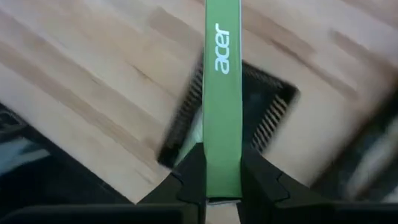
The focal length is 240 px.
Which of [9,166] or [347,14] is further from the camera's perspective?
[9,166]

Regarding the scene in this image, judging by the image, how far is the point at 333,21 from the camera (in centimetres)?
28.2

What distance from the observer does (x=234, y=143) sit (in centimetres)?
9.3

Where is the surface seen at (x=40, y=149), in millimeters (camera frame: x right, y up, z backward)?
(-266, -63, -406)

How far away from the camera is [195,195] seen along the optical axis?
6.3 cm

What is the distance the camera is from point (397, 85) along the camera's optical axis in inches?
10.90

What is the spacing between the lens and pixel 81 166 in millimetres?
396

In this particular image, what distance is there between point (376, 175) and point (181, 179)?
1.009 feet

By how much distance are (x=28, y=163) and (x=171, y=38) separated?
12.63 inches

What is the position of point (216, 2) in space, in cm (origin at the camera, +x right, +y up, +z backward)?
(0.8, 4.9, -10.9)

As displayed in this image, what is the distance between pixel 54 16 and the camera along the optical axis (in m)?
0.371

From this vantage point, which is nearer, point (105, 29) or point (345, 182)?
point (345, 182)

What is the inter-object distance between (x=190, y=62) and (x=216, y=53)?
0.233 meters

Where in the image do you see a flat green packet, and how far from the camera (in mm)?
(222, 86), 99 mm

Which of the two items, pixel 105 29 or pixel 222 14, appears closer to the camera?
pixel 222 14

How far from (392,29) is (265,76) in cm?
15.2

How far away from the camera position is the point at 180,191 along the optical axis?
2.55 inches

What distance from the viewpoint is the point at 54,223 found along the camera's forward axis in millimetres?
35
